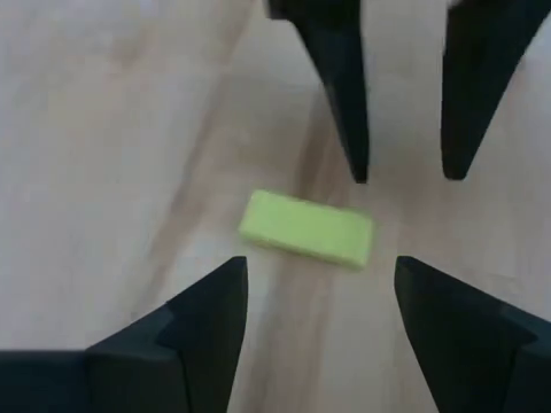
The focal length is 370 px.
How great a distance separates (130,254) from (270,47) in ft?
0.425

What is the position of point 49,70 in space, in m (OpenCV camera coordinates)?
(-0.113, -0.068, 0.189)

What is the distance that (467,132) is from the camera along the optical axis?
0.130 metres

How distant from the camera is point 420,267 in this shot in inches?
3.74

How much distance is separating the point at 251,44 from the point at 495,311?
0.588ft

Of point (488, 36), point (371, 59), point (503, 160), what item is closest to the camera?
point (488, 36)

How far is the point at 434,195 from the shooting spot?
157 mm

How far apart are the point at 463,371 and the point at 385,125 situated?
0.417ft

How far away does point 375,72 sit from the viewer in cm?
19.3

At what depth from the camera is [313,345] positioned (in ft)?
0.418

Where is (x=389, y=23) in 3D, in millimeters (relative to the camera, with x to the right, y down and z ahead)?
(66, -106, 212)

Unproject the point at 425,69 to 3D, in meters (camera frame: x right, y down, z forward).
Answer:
(0.080, -0.073, 0.195)

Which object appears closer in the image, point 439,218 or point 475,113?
point 475,113

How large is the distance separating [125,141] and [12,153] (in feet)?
0.158

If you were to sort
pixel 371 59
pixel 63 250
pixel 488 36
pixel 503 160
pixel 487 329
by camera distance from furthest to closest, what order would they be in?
1. pixel 371 59
2. pixel 503 160
3. pixel 63 250
4. pixel 488 36
5. pixel 487 329

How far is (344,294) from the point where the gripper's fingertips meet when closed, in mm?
32

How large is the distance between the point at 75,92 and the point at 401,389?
0.191 m

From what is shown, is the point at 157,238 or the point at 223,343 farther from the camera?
the point at 157,238

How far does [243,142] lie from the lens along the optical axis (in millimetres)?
169

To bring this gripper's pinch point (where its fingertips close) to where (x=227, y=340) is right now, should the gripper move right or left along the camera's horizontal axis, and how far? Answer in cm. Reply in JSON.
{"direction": "left", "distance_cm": 2.5}

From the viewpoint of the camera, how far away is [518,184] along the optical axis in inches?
6.31

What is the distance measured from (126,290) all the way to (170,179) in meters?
0.049

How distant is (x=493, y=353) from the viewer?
6.2cm

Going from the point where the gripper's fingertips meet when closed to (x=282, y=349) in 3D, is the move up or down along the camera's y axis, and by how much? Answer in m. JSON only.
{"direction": "down", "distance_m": 0.029}

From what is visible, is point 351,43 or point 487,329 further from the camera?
point 351,43

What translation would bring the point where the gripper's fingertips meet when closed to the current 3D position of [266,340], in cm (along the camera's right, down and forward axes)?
(-1.7, 2.6, 1.9)

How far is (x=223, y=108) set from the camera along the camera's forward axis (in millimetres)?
179
